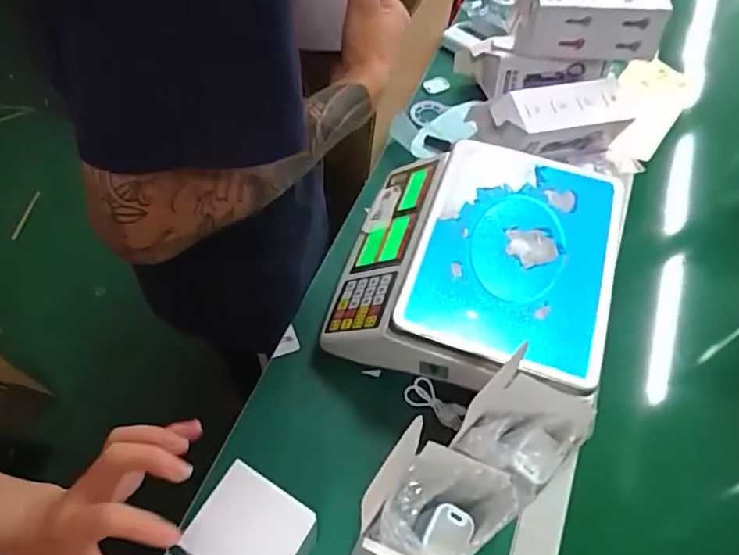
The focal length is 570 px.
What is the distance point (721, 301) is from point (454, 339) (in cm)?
70.9

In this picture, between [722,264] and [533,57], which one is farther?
[722,264]

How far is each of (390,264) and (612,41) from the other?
0.457 meters

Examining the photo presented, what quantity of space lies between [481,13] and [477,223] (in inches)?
20.81

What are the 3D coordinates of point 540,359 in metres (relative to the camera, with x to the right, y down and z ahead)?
(0.154, 0.076, 0.540)

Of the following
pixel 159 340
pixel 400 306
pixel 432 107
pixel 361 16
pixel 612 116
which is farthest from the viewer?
pixel 159 340

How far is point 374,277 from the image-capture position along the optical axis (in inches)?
24.95

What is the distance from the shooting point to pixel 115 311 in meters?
1.463

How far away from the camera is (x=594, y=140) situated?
83.2cm

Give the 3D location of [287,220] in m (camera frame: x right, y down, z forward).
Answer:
(-0.088, -0.060, 0.591)

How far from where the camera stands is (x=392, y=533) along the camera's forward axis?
394 millimetres

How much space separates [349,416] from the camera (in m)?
0.618

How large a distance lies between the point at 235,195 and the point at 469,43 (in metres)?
0.670

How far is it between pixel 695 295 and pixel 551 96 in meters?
0.505

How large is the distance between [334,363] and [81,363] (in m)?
1.111

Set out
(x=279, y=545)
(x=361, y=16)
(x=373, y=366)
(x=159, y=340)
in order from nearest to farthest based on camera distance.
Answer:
(x=279, y=545), (x=361, y=16), (x=373, y=366), (x=159, y=340)

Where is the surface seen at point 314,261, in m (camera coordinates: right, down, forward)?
(-0.068, -0.019, 0.673)

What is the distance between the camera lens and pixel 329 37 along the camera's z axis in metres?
0.530

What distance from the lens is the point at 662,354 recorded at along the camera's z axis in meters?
1.502

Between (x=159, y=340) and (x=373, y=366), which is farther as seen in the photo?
(x=159, y=340)

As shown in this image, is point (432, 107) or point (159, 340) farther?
point (159, 340)

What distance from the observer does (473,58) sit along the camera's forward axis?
2.932 ft

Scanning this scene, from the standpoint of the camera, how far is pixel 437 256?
0.605 m
